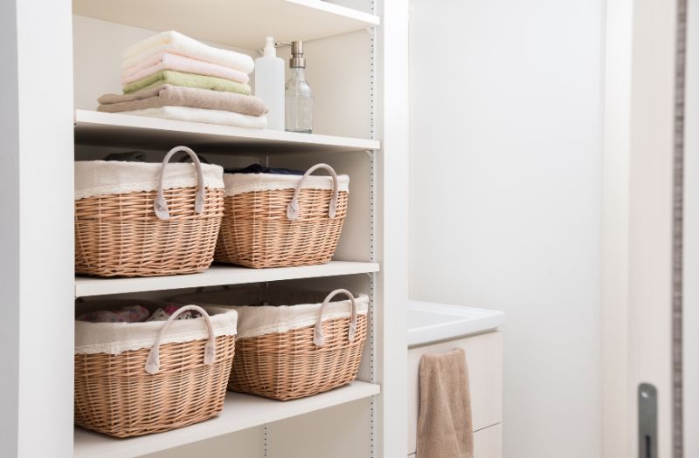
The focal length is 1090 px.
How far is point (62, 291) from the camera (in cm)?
178.5
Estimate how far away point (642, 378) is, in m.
1.377
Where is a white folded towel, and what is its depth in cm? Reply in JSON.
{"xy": [201, 115], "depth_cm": 199.6}
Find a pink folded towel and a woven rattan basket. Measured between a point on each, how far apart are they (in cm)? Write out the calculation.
Pink folded towel: at (180, 66), depth ≈ 199.0 cm
Woven rattan basket: at (295, 345), depth ≈ 216.8 cm
Offset across the image ≈ 56.7 cm
Depth offset = 216.8 - 199.0 = 17.8 cm
Straight-line distance = √(offset across the image² + depth offset²) = √(56.7² + 17.8²) = 59.4 cm
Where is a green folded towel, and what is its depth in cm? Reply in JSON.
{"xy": [187, 82], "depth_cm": 199.5}
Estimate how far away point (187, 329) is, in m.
1.965
